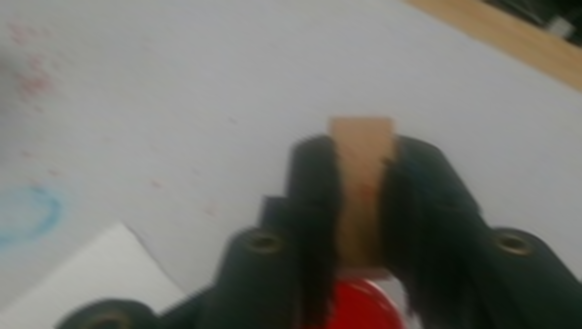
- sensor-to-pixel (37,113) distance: 0.349 metres
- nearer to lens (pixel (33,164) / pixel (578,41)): pixel (33,164)
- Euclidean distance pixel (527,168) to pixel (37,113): 0.368 metres
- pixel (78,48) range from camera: 0.399 metres
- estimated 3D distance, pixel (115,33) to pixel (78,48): 0.034 metres
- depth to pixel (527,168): 0.313 metres
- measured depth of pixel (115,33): 0.412 metres
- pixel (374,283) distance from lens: 0.257 metres
